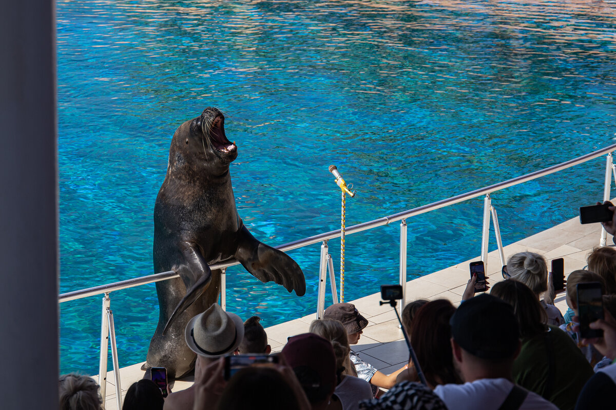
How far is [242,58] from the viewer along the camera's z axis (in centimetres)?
4272

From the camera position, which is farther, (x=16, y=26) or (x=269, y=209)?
(x=269, y=209)

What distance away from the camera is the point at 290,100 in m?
35.0

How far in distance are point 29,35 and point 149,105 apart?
31.5 metres

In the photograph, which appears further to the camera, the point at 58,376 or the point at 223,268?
the point at 223,268

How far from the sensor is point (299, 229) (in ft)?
73.0

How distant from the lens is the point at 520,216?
22266 mm

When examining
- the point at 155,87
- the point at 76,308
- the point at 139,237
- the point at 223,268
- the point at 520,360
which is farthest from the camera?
the point at 155,87

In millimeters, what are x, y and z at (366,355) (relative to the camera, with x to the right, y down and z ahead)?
(426, 1105, 9906)

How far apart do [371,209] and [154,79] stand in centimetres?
1618

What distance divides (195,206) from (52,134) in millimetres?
6745

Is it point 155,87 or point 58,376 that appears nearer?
point 58,376

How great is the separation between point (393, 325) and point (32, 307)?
8.29 m

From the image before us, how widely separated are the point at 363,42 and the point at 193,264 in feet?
123

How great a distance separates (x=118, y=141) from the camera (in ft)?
97.2

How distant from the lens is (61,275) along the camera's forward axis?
790 inches

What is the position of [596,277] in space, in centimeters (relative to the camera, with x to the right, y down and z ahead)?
(140, 35, 657)

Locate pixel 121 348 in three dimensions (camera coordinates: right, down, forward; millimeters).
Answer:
(-2193, 1692, 15930)

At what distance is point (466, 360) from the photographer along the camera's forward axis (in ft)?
13.0

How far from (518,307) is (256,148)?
23954 mm

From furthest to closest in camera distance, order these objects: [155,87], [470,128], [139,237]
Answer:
1. [155,87]
2. [470,128]
3. [139,237]

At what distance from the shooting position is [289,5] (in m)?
58.2

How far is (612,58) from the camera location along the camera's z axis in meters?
42.7
